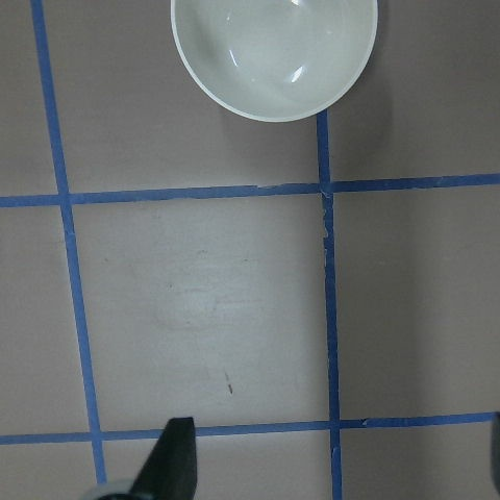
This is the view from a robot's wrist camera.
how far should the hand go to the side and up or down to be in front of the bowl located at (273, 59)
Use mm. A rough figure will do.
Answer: left 39, up 188
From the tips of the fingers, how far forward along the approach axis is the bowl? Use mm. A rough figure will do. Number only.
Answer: 263
